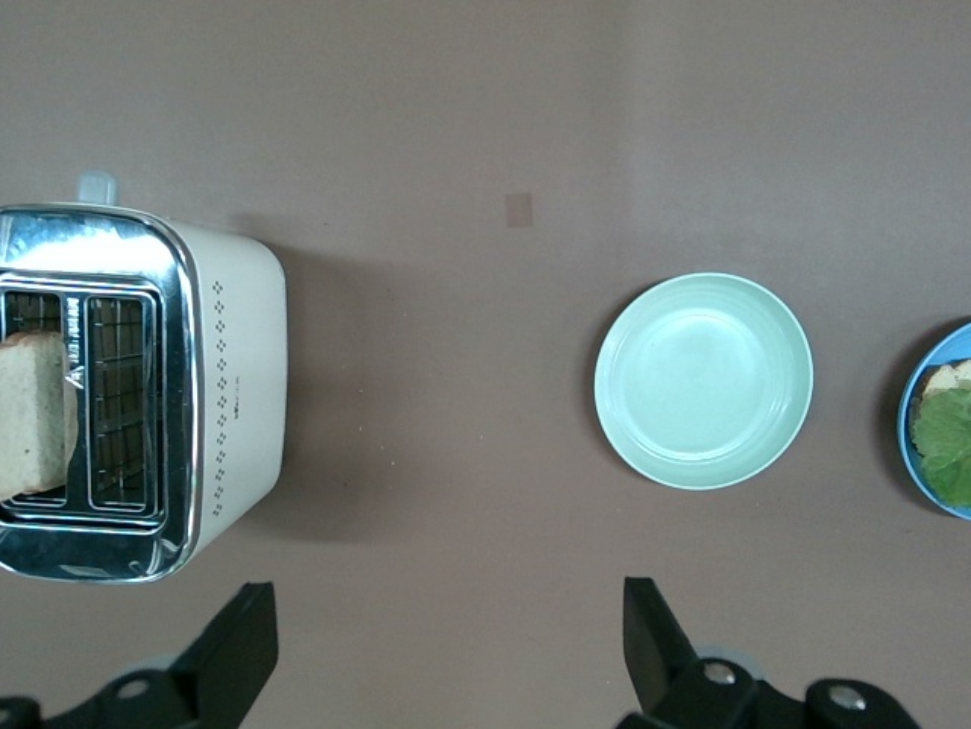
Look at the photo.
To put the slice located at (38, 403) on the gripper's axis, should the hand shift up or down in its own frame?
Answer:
It's up in the gripper's frame.
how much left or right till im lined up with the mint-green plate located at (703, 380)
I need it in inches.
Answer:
8.2 inches right, approximately.
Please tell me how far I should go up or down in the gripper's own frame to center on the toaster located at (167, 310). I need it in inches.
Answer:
It's 3.2 inches up.
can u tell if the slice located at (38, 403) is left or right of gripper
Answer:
Left, I think.
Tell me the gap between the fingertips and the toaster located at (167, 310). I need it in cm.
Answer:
I estimate 29.5 centimetres.
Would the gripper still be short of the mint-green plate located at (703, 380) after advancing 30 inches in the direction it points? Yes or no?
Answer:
no
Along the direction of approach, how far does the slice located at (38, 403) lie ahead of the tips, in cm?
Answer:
Roughly 20.9 centimetres ahead of the tips.
